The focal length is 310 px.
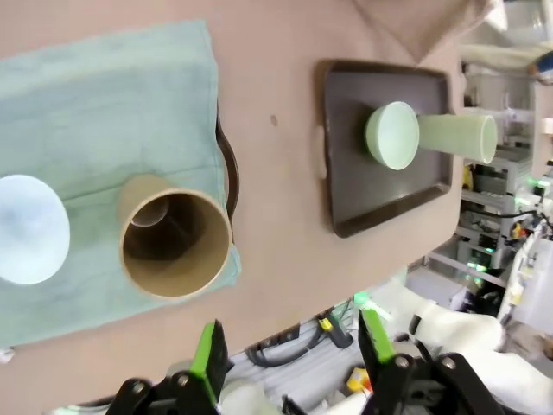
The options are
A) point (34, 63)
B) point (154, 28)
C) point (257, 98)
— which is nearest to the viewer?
point (34, 63)

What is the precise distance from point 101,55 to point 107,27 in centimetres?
3.8

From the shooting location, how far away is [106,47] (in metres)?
0.268

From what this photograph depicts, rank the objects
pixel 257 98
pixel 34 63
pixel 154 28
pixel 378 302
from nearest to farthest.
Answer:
pixel 34 63 → pixel 154 28 → pixel 257 98 → pixel 378 302

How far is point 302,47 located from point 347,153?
0.187m

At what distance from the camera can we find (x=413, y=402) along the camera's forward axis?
3.19 inches

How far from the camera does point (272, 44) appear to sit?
395mm

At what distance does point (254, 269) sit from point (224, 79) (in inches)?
11.33

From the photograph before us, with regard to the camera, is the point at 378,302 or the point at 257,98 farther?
the point at 378,302

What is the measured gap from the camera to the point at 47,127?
0.842ft

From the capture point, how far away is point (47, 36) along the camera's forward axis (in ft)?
0.750

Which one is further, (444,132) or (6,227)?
(444,132)

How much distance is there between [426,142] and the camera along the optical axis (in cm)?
52.7

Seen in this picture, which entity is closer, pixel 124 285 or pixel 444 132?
pixel 124 285

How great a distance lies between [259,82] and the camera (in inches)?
15.87

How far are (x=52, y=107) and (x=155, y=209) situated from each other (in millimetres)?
162

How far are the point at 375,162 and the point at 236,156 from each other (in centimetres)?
26.6

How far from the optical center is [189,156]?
0.361 m

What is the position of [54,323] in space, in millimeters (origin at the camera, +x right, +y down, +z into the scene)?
(-268, 135, 304)

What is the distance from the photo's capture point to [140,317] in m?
0.399

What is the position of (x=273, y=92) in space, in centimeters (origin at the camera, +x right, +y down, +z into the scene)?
(0.1, -17.2, 42.1)

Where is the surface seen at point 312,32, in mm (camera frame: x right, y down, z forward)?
(61, -280, 426)

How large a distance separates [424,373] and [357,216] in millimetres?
484
